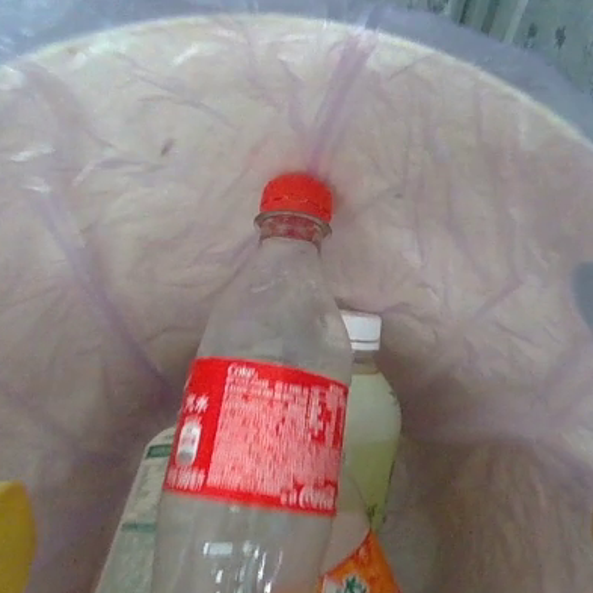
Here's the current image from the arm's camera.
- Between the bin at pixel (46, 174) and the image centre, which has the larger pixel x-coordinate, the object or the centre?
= the centre
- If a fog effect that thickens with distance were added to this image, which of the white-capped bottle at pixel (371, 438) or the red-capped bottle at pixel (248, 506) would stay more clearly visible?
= the red-capped bottle
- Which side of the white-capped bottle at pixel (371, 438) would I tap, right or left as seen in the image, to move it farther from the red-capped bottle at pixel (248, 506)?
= left
